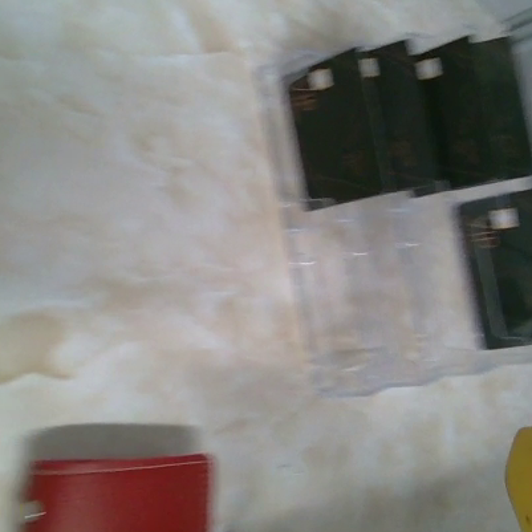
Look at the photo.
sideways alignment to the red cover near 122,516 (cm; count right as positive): -5
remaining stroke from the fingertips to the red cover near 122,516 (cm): 6
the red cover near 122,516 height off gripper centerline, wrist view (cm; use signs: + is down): 10
